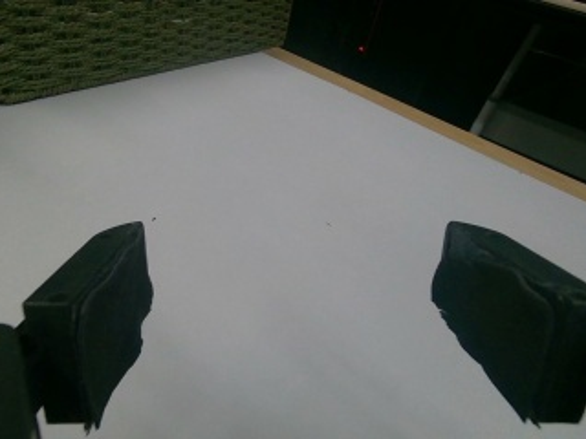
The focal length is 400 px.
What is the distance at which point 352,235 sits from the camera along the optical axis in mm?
263

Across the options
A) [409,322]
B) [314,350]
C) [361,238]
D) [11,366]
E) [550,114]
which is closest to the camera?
[11,366]

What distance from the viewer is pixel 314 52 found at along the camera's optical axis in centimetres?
198.4

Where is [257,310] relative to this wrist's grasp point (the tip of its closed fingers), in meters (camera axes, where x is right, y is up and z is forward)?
(-0.017, -0.037, 0.085)

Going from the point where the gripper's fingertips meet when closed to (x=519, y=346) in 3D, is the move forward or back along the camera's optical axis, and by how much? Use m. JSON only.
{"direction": "back", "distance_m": 0.037}

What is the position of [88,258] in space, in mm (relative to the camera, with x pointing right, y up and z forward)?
(-40, -8, 75)

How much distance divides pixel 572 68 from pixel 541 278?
1751mm

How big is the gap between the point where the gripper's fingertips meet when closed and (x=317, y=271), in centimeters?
12.0

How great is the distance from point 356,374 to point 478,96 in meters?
1.63

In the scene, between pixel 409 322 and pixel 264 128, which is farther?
pixel 264 128

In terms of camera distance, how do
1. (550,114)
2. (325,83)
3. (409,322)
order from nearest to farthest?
1. (409,322)
2. (325,83)
3. (550,114)

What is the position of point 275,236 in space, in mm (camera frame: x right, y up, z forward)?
(-11, -11, 244)

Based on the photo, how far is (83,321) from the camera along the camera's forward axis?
62mm

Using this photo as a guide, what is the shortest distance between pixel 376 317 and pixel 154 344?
0.372 feet

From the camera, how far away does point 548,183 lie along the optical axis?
0.40m

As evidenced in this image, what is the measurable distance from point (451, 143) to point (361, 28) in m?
1.62

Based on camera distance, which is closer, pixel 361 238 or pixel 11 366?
pixel 11 366

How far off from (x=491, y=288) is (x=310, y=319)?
0.13m

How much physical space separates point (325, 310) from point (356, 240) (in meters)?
0.07

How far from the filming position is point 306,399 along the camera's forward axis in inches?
6.69

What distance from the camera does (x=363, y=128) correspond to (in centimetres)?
39.5

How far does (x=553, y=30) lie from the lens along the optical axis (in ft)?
4.66

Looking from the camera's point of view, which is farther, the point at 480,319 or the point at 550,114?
the point at 550,114

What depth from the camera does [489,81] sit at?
1.53m

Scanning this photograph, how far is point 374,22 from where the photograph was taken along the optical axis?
177.8cm

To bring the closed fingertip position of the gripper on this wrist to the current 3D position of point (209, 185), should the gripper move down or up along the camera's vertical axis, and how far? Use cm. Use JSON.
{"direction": "up", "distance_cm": 3.2}

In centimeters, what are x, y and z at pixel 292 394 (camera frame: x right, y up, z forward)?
(-0.1, -7.5, 17.0)
